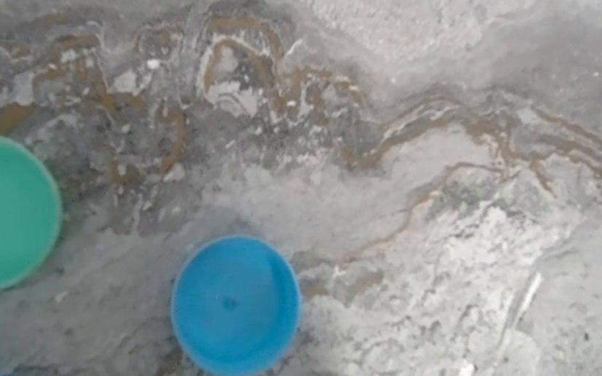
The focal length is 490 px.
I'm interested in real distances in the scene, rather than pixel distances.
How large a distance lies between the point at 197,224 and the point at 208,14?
0.141 feet

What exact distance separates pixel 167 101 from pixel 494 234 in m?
0.08

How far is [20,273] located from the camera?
8.6 centimetres

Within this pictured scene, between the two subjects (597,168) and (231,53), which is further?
(597,168)

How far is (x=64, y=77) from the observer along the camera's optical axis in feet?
0.32

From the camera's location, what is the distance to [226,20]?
4.23 inches

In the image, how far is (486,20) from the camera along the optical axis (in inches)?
5.08

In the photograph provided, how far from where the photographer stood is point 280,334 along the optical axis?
0.333 ft

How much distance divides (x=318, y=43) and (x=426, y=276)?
0.06 metres

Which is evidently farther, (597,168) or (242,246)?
(597,168)

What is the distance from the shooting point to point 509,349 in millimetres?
127

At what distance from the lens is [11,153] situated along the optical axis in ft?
0.29

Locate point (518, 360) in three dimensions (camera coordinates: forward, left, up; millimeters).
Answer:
(128, -52, -40)

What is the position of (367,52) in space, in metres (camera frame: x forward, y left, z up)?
(0.118, -0.015, 0.030)

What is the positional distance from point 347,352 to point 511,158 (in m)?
0.06

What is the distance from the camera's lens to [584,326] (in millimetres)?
134

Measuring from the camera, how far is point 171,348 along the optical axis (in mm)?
100

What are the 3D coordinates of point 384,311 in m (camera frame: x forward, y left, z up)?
(0.117, -0.018, -0.027)

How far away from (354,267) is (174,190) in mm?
44

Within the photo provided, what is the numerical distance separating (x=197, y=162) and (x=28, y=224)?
0.116 ft
